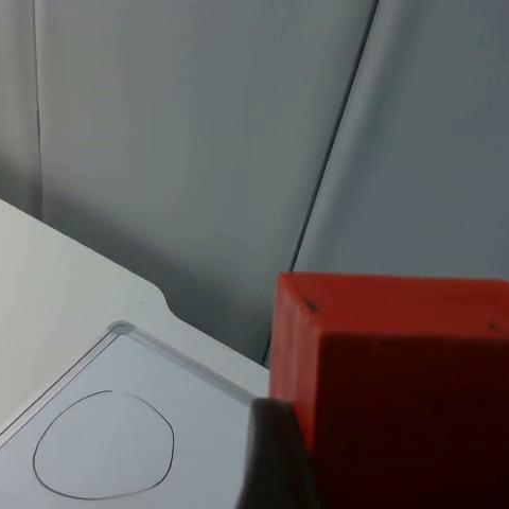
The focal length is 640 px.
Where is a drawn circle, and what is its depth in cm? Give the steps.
Location: (108, 445)
Edge pixels: (36, 445), (174, 445)
Apparent size = 174 − 36 = 138 px
Physical size ≈ 13.4 cm
Depth = focal length × physical size / apparent size = 640 × 13.4 / 138 = 62.1 cm
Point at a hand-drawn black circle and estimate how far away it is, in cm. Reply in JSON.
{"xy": [42, 481], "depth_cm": 59.8}
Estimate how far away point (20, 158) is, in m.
0.93
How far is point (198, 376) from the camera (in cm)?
71.6
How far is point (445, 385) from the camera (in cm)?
9.6
